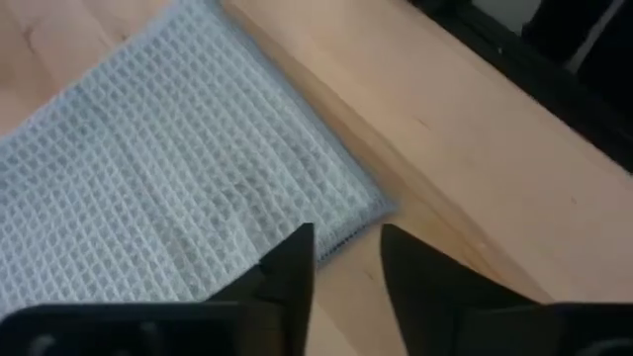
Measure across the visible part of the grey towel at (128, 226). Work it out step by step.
Real span: about 18.3 cm
Edge pixels: (31, 304), (296, 94)
Apparent span = sqrt((296 - 31)^2 + (304 - 94)^2) = 338 px
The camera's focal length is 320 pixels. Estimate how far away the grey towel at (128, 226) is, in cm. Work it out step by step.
Distance = focal length * real span / apparent span = 320 * 18.3 / 338 = 17.3 cm
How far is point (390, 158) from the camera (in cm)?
15.8
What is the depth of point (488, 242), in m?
0.142
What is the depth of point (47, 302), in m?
0.171
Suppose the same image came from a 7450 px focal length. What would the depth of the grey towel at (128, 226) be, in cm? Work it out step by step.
Distance = focal length * real span / apparent span = 7450 * 18.3 / 338 = 403.4 cm
